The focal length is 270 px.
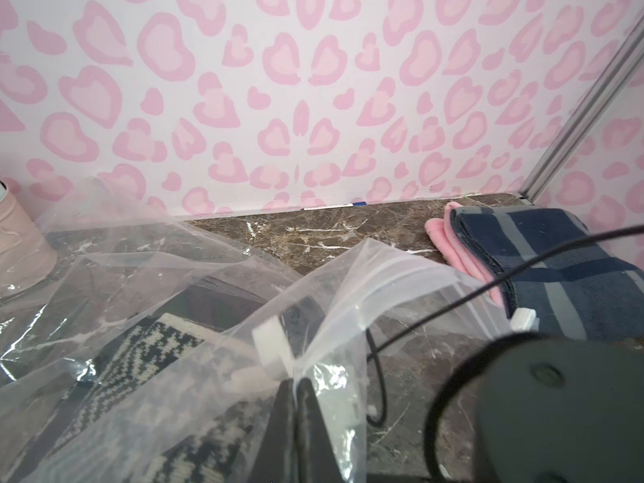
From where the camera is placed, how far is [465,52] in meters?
0.462

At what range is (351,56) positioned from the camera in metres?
0.413

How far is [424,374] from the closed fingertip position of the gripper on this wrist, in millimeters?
300

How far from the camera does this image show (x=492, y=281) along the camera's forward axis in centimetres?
39.2

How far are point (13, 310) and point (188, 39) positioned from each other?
0.393 metres

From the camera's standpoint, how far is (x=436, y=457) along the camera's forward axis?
28.6 centimetres

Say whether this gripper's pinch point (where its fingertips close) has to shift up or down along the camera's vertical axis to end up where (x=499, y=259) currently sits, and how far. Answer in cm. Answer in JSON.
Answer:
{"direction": "up", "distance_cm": 2.7}

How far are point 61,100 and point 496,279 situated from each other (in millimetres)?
629

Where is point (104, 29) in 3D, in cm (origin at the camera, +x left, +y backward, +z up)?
(26.5, -30.3, 24.2)

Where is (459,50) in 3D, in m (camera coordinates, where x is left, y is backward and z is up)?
(-0.218, -0.457, 0.288)

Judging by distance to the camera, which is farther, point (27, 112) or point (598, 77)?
point (598, 77)

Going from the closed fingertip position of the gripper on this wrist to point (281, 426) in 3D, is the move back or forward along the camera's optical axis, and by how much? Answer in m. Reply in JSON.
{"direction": "back", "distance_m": 0.023}

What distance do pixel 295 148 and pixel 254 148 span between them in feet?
0.236

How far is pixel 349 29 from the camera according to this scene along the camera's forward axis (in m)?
0.389

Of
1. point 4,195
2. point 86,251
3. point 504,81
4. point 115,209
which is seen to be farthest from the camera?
point 504,81

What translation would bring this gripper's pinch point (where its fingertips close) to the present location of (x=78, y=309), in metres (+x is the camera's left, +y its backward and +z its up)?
(0.306, -0.225, -0.032)

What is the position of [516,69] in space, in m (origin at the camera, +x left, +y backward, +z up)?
(-0.338, -0.509, 0.283)

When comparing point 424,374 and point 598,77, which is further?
point 598,77

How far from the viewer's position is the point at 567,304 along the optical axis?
398 mm

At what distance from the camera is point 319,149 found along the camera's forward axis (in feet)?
1.620

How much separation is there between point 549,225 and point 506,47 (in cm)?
28.3

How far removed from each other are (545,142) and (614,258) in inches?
11.92

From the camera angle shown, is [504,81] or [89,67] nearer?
[89,67]

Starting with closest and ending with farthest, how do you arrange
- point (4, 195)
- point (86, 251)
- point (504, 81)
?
point (4, 195) < point (86, 251) < point (504, 81)

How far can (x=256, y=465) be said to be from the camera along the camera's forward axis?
0.061 meters

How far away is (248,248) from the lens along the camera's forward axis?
0.441 meters

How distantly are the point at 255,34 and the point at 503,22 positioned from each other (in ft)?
1.269
